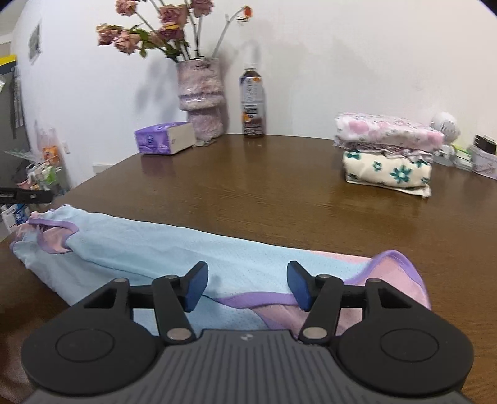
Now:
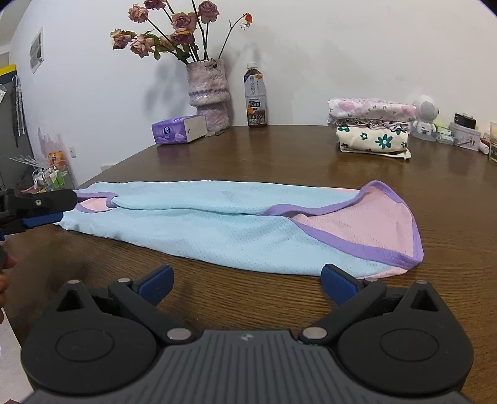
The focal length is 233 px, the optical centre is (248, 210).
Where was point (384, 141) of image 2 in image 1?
[401, 174]
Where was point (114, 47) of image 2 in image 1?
[99, 43]
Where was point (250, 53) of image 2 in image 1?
[249, 52]
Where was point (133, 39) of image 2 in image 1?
[119, 34]
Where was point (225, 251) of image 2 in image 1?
hidden
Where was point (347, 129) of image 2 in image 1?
[357, 156]
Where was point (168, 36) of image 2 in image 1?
[157, 32]
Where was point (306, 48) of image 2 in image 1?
[313, 49]
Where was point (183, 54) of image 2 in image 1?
[174, 52]
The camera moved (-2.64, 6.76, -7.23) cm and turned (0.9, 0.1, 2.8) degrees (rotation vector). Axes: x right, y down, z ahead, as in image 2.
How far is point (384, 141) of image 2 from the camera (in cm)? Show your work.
Same point in image 1: (401, 174)
Lens distortion: too large to triangulate
Depth ≈ 37.0 cm
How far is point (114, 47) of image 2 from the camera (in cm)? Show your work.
Same point in image 1: (99, 43)
Lens distortion: too large to triangulate
Depth ≈ 52.5 cm
